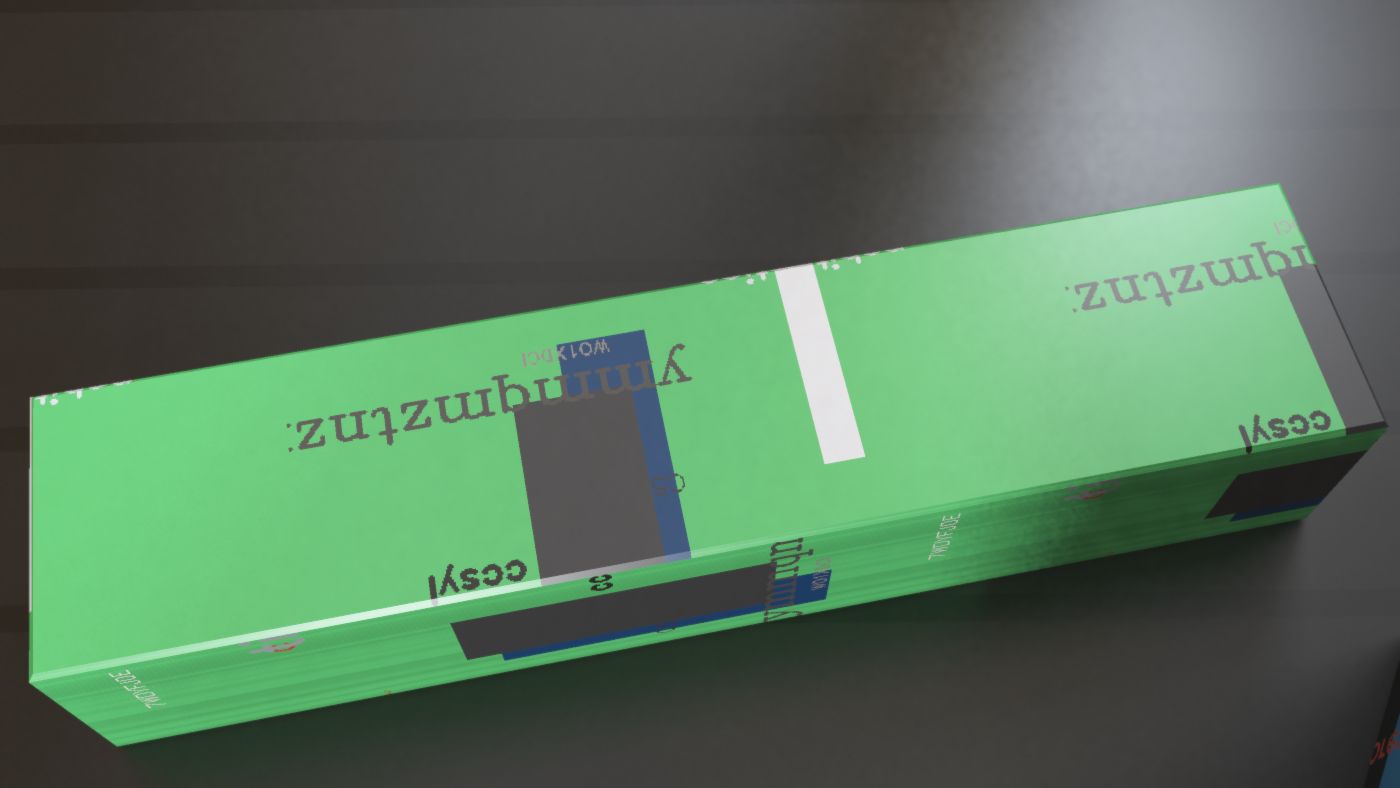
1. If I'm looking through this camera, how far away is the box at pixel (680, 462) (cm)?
About 22.1 cm
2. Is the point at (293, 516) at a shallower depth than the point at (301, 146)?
Yes
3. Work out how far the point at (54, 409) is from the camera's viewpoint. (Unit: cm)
About 22.5 cm
